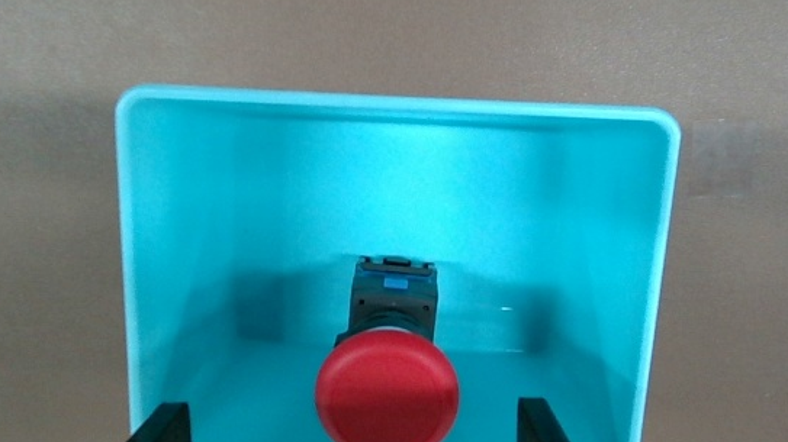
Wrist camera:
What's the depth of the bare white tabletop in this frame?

Not in view

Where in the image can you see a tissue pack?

No tissue pack in view

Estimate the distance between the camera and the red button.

6.1 inches

